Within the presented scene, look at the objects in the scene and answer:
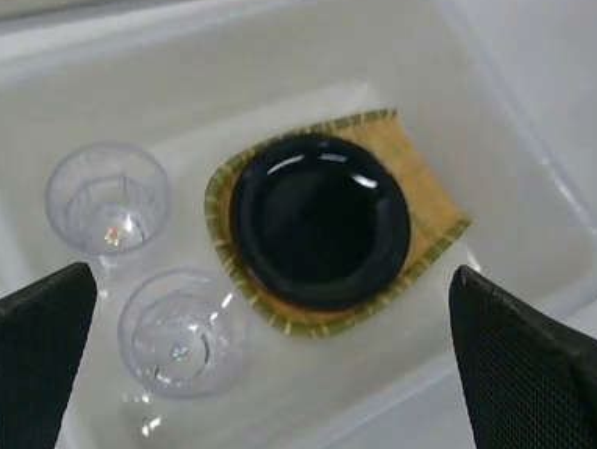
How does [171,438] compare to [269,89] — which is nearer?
[171,438]

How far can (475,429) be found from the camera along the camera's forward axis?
0.431ft

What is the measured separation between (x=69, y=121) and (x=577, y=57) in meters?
0.555

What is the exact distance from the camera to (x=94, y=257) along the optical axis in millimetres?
479

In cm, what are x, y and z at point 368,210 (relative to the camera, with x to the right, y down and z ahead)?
(5.7, -1.2, 50.7)

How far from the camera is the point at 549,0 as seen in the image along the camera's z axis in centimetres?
71.3

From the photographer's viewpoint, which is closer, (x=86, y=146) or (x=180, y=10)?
(x=86, y=146)

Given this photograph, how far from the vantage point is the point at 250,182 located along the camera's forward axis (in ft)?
1.584

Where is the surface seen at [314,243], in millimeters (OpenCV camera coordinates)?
(13, 15, 490)

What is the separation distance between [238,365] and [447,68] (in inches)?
11.73

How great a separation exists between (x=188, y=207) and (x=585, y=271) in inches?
12.15

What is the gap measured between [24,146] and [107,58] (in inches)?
3.40

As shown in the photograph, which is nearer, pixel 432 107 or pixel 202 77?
pixel 202 77

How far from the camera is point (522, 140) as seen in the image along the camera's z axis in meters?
0.473

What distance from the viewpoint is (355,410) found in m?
0.366

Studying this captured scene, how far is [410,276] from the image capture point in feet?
1.645

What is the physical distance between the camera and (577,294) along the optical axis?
1.393ft
